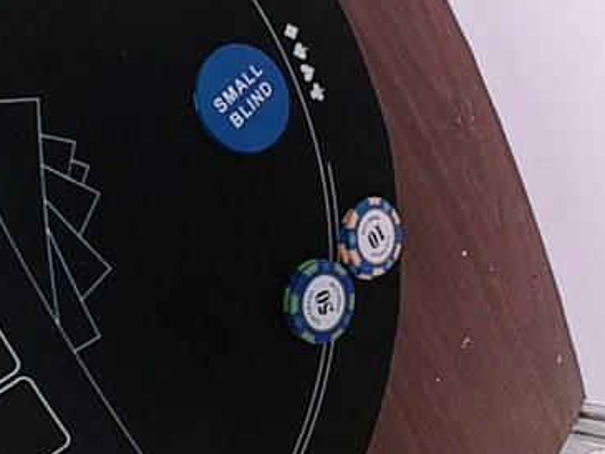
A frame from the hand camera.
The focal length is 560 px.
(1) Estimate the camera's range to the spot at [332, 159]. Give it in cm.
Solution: 27.7 cm
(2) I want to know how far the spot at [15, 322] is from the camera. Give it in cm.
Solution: 17.9 cm
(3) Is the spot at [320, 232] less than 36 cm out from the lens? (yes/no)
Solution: Yes
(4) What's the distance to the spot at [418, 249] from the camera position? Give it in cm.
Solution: 32.4 cm
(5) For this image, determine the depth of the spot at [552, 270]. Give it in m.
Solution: 0.447 m
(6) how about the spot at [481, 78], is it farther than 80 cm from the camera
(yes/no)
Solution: No
